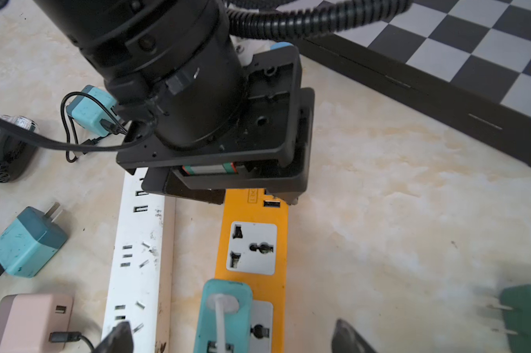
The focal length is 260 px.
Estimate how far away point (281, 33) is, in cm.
9.7
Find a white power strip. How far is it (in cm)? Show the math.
Position in the image: (139, 290)
Opposite edges: (107, 300), (170, 302)
Span in pixels = √((170 - 107)² + (302 - 300)²) = 63 px
Actual span ≈ 4.6 cm
Distance from the camera = focal length · actual span / span in pixels = 260 · 4.6 / 63 = 19.0 cm
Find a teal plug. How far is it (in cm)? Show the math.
Position in the image: (30, 241)
Opposite edges: (13, 220), (52, 255)
Span in pixels = √((52 - 13)² + (255 - 220)²) = 52 px
Actual span ≈ 4.4 cm
Distance from the camera = focal length · actual span / span in pixels = 260 · 4.4 / 52 = 22.0 cm
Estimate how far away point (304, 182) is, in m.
0.122
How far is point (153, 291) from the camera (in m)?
0.192
